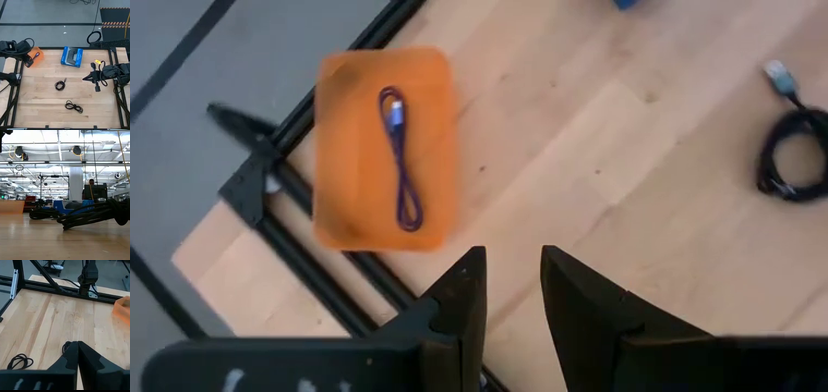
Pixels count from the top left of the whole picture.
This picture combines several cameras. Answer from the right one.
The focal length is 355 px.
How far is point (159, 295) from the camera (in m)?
1.329
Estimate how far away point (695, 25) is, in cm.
35.0
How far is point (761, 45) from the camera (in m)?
0.342
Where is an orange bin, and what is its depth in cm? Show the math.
Location: (337, 141)
Opposite edges: (315, 148), (457, 148)
Size in the image = 457 − 315 = 142 px
Physical size ≈ 13.9 cm
Distance = focal length × physical size ÷ size in the image = 355 × 13.9 ÷ 142 = 34.8 cm
